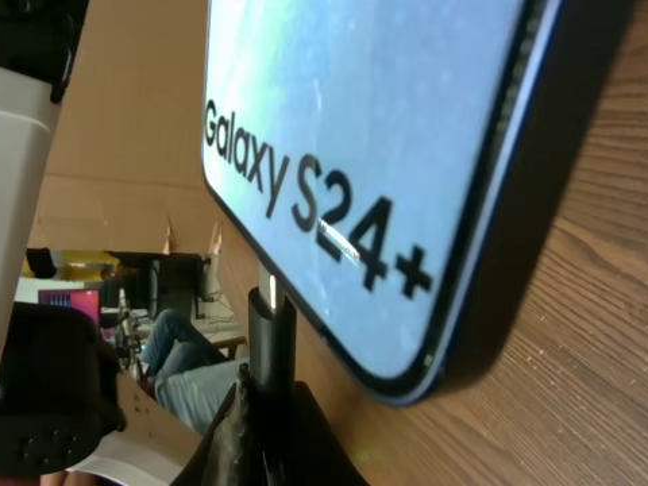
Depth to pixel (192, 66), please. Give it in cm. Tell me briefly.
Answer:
Pixel (192, 66) appears at a camera distance of 75.8 cm.
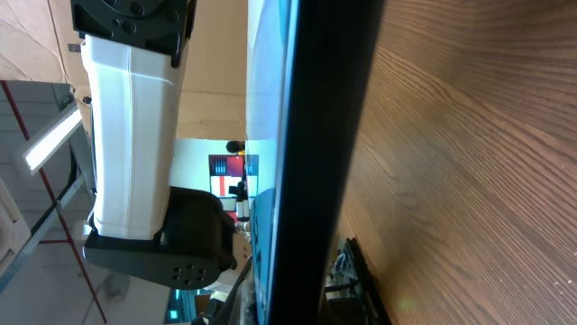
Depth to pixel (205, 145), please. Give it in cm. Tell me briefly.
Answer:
Pixel (205, 145) appears at a camera distance of 356.2 cm.
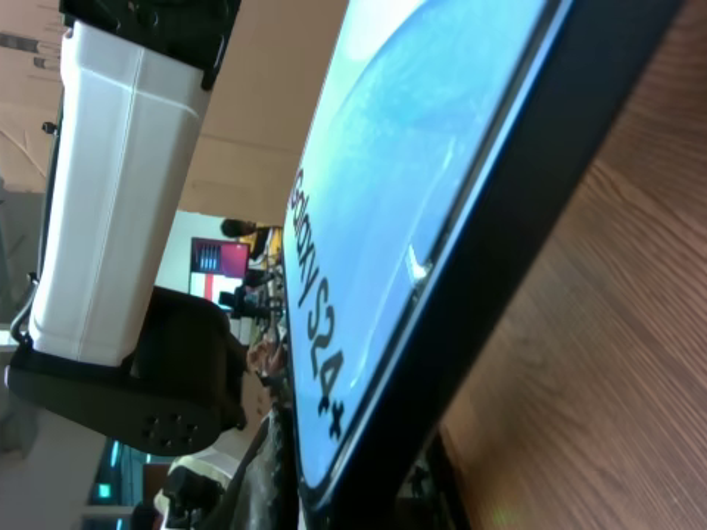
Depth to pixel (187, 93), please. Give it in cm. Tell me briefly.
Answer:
Pixel (187, 93) appears at a camera distance of 22.9 cm.
